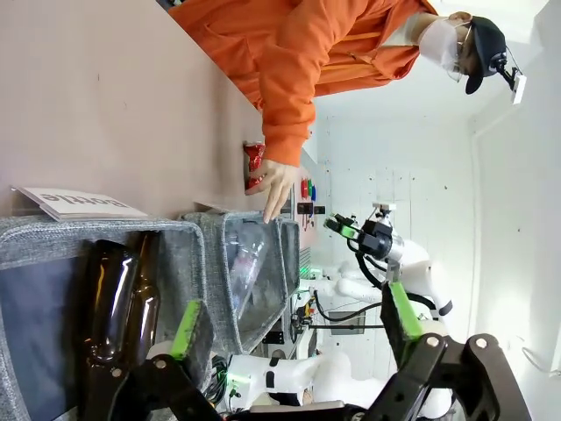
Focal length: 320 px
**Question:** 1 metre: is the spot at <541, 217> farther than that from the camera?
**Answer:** yes

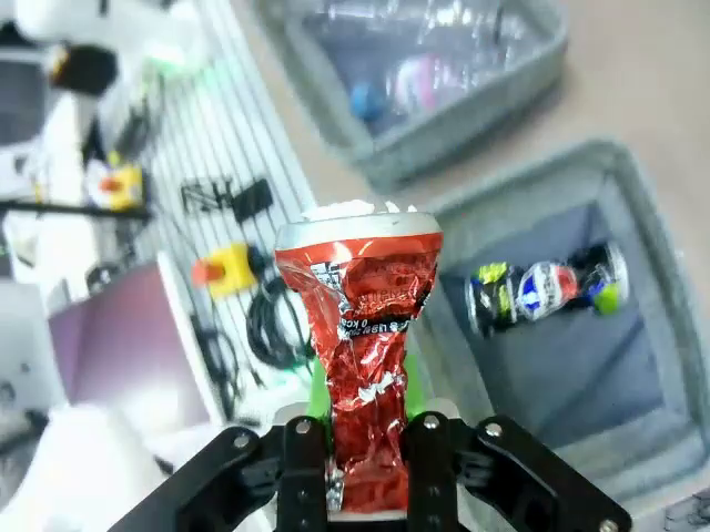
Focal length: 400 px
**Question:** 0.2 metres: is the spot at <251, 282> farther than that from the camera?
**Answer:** yes

